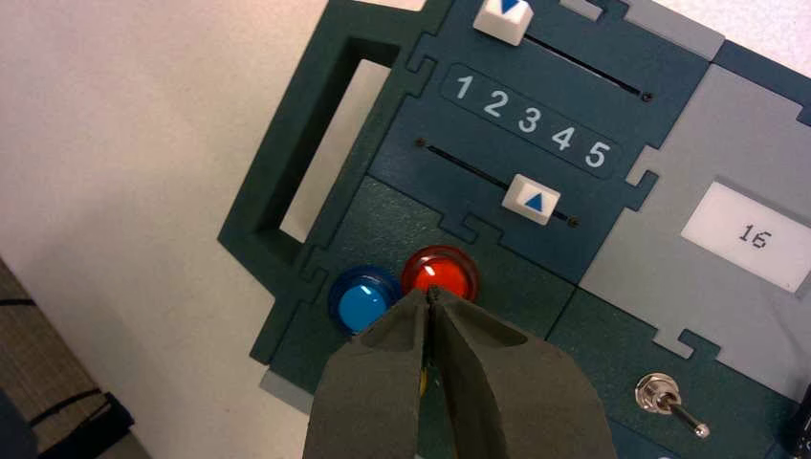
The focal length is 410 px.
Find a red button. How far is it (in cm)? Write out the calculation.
Pixel: (440, 267)
Opposite edges: (405, 267), (477, 274)
Size in pixels = √((477 - 405)² + (274 - 267)²) = 72 px
True size ≈ 3.0 cm
Distance from the camera = focal length · true size / size in pixels = 410 · 3.0 / 72 = 17.1 cm
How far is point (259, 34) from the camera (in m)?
0.260
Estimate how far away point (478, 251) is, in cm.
17.1
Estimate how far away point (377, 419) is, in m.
0.070
